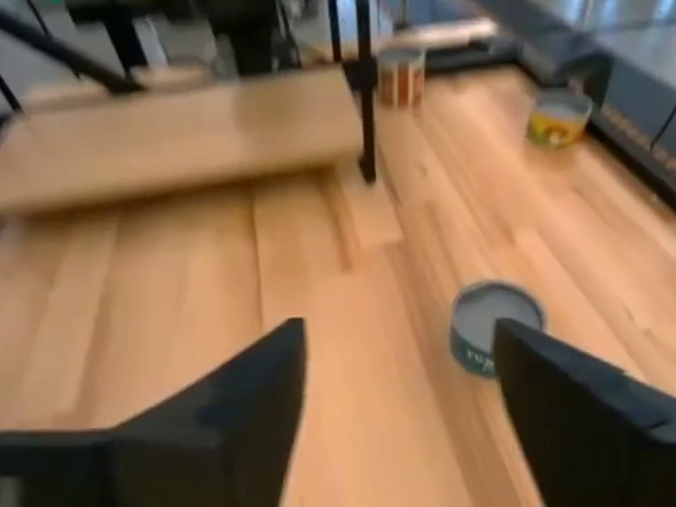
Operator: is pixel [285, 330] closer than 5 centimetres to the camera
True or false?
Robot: false
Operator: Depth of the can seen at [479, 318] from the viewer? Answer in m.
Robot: 0.323 metres
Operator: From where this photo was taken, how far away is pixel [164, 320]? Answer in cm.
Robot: 38.2 centimetres
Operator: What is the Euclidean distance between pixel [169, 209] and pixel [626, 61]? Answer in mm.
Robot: 2858 millimetres
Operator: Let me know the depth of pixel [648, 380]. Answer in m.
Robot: 0.302 metres
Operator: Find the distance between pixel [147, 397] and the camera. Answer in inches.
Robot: 13.1 inches
